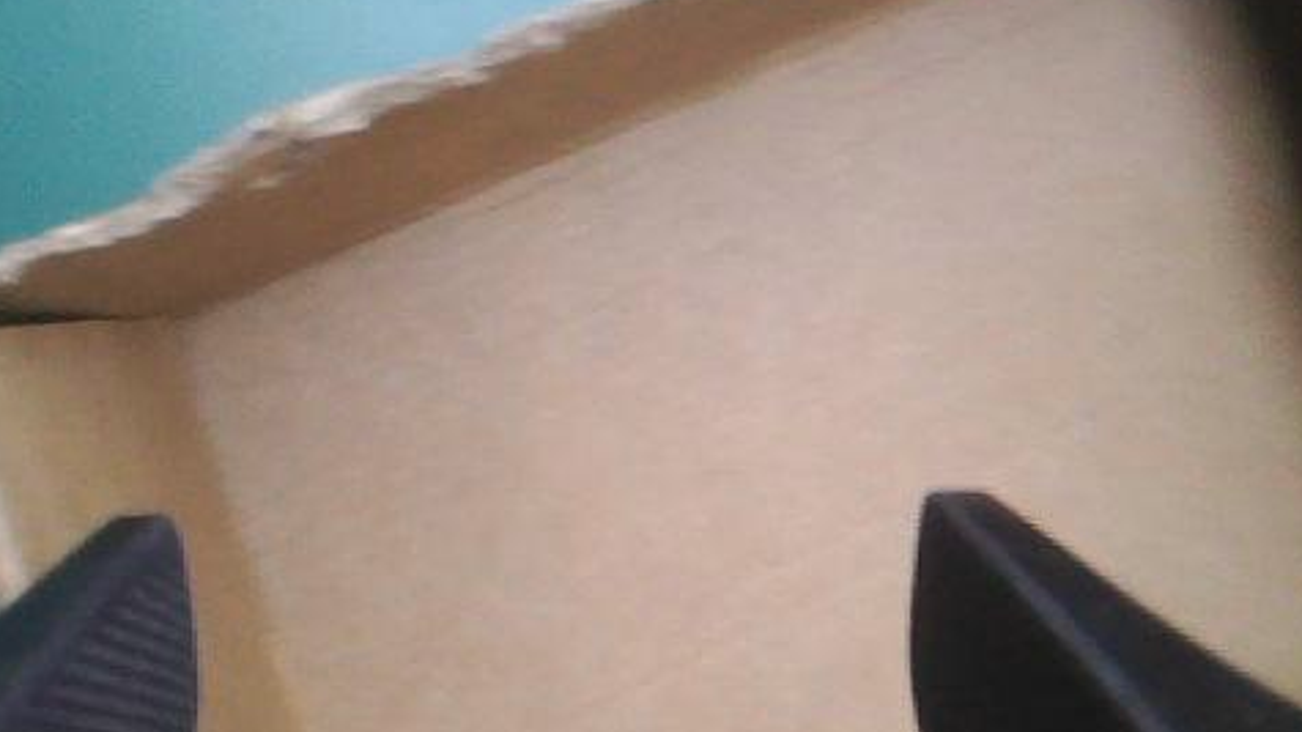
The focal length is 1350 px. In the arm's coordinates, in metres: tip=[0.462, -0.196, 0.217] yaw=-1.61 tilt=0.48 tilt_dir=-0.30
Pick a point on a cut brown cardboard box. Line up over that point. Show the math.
Cut brown cardboard box: at (544, 374)
Spot straight below the gripper: (451, 487)
Error right in the picture ≈ 0.017 m
Error up in the picture ≈ 0.021 m
Picture right, in the arm's axes = (cos(yaw), sin(yaw)) = (cos(-1.61), sin(-1.61)) = (-0.039, -0.999)
Picture up, in the arm's axes = (-sin(yaw), cos(yaw)) = (0.999, -0.039)
Move = error right · picture right + error up · picture up = 0.017 · (-0.039, -0.999) + 0.021 · (0.999, -0.039) = (0.020, -0.018) m
Target = tip + move = (0.462, -0.196) + (0.020, -0.018) = (0.482, -0.214) m
Length of the move = √(0.020² + (-0.018)²) = 0.027 m
Lined up already (within 0.02 m)? 0.027 ≥ 0.02, so no
